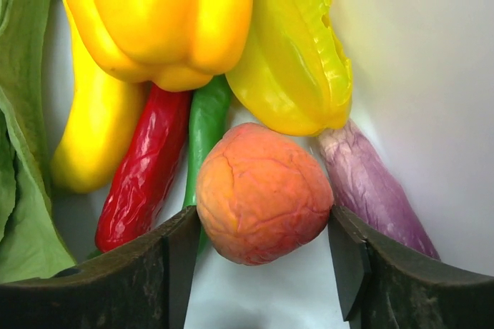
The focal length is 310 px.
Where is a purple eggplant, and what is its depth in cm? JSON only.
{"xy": [369, 190], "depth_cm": 15.3}
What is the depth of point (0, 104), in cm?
13.4
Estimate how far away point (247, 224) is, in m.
0.118
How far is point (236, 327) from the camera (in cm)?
18.0
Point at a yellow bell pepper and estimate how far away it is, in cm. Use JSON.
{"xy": [166, 42], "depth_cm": 11.0}
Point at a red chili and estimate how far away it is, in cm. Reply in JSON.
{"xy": [145, 173], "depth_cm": 15.7}
